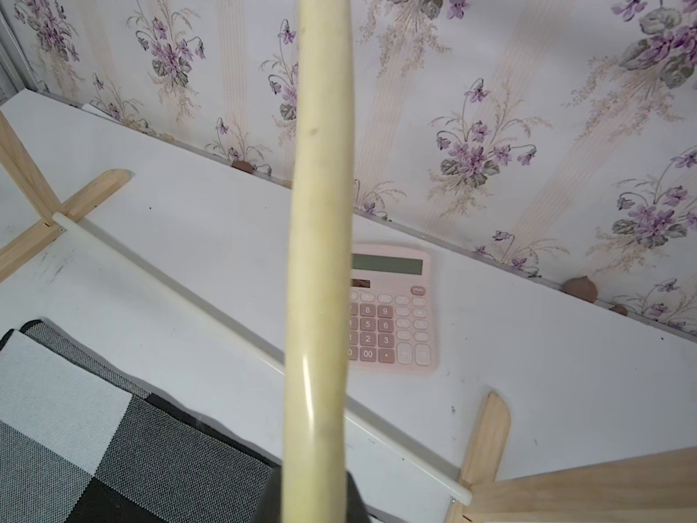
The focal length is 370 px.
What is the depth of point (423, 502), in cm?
37.2
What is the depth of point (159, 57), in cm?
55.0
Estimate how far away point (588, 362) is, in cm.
46.3
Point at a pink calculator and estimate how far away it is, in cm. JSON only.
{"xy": [393, 341], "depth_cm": 44.1}
